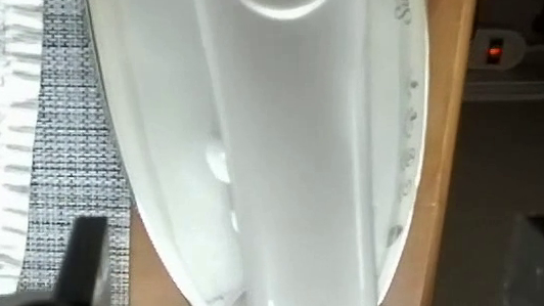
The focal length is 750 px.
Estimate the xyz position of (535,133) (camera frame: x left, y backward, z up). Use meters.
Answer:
(-0.284, -0.867, 0.021)

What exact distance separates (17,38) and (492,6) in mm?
688

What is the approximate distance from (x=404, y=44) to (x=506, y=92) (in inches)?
28.73

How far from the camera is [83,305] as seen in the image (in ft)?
0.397

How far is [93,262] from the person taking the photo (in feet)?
0.430

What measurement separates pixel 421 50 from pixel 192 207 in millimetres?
89

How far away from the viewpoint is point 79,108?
0.939ft

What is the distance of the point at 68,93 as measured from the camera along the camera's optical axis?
28.3cm

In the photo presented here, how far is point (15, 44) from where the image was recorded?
270 millimetres

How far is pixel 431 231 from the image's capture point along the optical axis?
32.4 centimetres

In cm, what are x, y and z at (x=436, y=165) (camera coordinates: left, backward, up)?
(-6.6, -31.8, -0.5)

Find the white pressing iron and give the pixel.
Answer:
(297,134)

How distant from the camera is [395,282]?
32.9cm

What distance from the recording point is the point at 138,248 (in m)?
0.314
